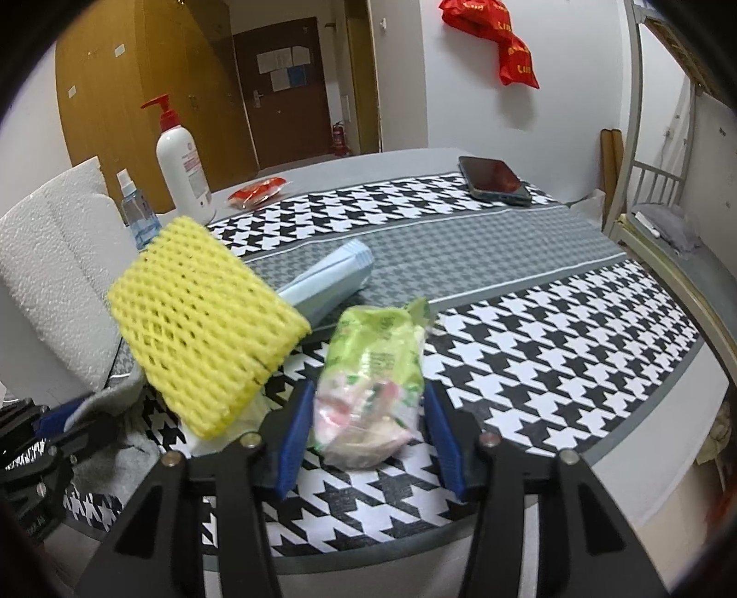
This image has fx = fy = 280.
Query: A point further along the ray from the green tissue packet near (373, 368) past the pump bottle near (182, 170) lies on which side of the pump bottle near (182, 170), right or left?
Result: Left
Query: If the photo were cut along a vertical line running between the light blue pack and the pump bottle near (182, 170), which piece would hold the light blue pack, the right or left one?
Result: Right
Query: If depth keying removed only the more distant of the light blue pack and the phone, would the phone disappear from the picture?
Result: Yes
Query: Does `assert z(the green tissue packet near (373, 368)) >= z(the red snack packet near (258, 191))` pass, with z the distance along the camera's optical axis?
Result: No
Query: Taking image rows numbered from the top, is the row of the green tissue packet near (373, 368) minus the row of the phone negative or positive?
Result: Positive
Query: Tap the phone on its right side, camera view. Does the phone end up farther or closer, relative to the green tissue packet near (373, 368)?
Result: Closer
